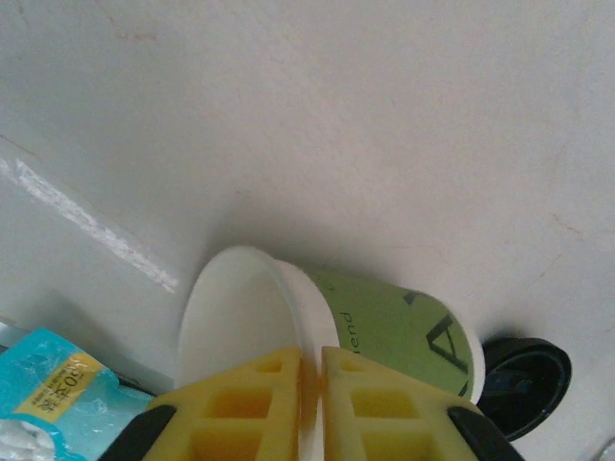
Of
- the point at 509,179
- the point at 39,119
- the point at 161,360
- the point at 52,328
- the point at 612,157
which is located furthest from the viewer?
the point at 612,157

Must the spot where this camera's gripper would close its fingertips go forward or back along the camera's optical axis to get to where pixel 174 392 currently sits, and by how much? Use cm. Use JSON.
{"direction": "back", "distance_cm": 2.5}

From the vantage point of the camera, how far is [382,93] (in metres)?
0.158

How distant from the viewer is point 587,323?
30.3cm

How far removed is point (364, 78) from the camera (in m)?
0.153

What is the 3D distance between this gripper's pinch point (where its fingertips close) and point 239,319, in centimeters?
6.7

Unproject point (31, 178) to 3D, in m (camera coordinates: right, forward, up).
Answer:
(-0.091, 0.123, 0.017)

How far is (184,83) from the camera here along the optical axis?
0.129 m

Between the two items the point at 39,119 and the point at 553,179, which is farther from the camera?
the point at 553,179

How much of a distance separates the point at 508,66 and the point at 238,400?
0.614ft

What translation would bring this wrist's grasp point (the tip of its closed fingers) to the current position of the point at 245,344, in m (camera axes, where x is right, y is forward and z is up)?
(-0.026, 0.062, -0.013)

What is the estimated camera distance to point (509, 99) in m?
0.185

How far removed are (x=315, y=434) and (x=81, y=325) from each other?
113mm

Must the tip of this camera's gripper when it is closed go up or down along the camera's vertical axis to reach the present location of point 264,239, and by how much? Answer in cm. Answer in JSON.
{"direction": "up", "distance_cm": 3.0}

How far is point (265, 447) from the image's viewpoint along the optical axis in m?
0.054

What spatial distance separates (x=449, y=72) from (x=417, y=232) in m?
0.077

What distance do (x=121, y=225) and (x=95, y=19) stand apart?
68 millimetres

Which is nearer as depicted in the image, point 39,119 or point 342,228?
point 39,119

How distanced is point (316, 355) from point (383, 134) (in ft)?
0.366

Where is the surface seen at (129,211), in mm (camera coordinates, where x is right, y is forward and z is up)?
(-65, 139, 7)

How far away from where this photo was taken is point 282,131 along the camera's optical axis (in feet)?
0.487

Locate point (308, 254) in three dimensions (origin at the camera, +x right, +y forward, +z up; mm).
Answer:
(2, 176, -11)

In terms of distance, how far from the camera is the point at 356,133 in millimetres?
161

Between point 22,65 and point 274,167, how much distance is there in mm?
86

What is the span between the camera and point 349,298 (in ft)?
0.434

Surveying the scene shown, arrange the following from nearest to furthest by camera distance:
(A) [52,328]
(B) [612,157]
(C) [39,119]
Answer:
(C) [39,119] → (A) [52,328] → (B) [612,157]

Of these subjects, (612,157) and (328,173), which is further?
(612,157)
